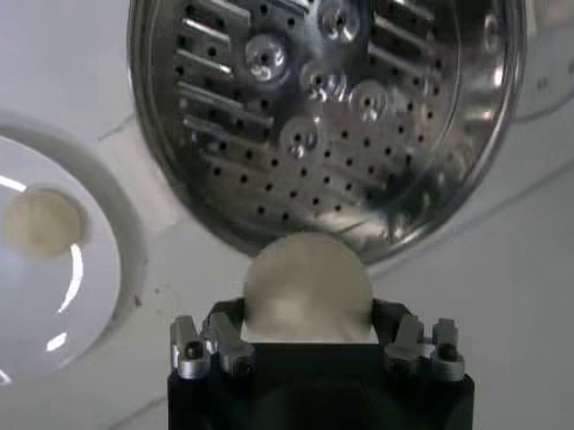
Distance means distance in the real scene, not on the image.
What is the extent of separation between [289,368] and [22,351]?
0.50m

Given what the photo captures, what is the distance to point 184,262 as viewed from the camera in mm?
503

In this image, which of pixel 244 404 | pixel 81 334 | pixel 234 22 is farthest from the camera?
pixel 81 334

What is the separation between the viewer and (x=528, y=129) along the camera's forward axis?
0.56m

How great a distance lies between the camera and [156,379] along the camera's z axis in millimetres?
553

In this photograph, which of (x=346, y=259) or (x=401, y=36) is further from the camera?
(x=401, y=36)

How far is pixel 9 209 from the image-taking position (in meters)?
0.43

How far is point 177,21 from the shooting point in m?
0.29

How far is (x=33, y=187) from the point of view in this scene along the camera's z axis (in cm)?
42.7

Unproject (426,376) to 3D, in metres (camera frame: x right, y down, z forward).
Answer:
(0.054, 0.063, 0.147)

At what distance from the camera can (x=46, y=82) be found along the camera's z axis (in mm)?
409

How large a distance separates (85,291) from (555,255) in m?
0.64

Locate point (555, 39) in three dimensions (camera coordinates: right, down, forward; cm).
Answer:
(36.5, -23.8, 51.3)

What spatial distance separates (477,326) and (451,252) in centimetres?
11.3

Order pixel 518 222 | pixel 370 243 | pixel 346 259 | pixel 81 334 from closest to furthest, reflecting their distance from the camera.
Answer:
pixel 346 259 < pixel 370 243 < pixel 81 334 < pixel 518 222

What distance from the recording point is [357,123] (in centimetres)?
35.2

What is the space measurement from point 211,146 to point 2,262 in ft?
1.05

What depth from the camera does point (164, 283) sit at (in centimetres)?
50.7

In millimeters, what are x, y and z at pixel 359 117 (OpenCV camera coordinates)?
(67, -89, 351)

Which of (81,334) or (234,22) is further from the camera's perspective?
(81,334)

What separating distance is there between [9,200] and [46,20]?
199mm

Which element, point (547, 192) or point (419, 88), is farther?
point (547, 192)

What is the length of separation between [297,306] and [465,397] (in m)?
0.10
